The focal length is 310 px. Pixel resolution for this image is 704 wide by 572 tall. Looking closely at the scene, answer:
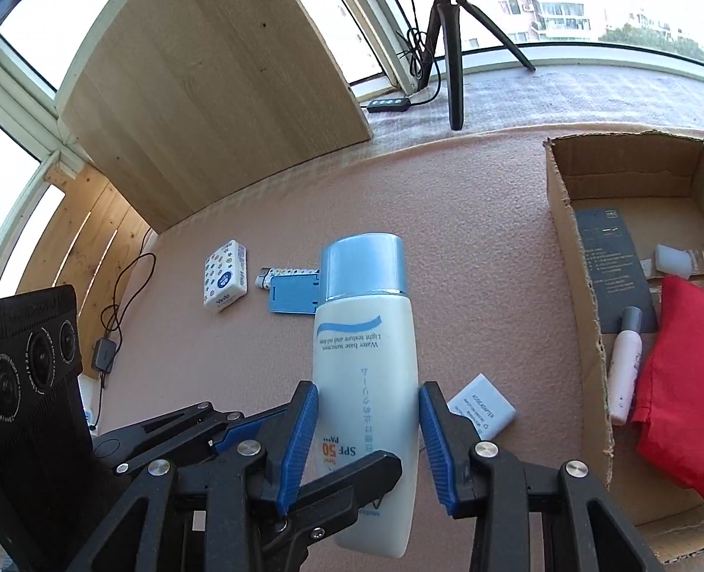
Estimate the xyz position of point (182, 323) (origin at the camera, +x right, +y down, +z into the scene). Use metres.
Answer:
(-0.239, 0.048, 0.389)

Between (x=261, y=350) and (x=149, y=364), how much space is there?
10.15 inches

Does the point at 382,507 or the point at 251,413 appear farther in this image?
the point at 251,413

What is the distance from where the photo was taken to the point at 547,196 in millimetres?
207

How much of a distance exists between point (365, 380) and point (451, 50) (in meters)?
0.346

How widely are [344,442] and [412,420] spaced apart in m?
0.028

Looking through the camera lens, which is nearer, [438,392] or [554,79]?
[438,392]

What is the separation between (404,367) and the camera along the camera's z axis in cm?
11.9

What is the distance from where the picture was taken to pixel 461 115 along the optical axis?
302 millimetres

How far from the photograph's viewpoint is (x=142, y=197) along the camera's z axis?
1.763ft

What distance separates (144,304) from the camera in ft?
1.630

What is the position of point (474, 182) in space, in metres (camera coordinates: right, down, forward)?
(0.113, -0.099, 0.262)

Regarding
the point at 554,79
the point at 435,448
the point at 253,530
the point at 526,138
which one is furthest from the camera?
the point at 554,79

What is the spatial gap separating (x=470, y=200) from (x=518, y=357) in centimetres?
14.5

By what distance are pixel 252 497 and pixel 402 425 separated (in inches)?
2.63

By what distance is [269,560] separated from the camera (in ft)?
0.183

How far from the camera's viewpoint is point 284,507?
0.062 m

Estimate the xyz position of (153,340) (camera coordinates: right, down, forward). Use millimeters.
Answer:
(-317, 80, 417)

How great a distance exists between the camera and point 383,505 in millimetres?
101

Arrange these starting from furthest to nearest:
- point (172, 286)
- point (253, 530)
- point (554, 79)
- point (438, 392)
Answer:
point (172, 286) → point (554, 79) → point (438, 392) → point (253, 530)

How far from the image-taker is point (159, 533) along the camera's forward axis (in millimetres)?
41

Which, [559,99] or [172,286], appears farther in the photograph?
[172,286]

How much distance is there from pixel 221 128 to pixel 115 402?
0.503 metres
